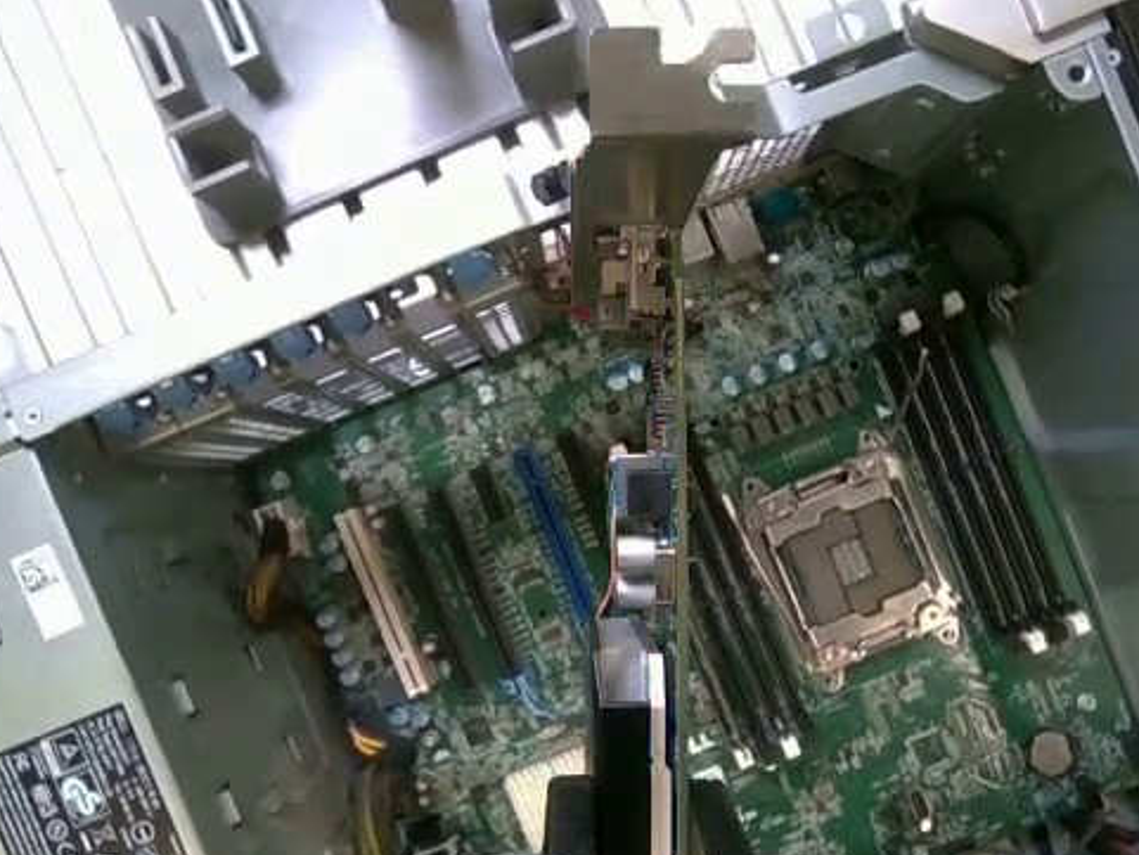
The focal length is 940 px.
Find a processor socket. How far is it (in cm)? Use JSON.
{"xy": [841, 543], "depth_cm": 41.1}
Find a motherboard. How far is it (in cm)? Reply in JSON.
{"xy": [910, 699], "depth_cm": 41.4}
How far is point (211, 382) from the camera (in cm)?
30.4
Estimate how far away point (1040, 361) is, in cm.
38.1
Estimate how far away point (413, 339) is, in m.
0.326
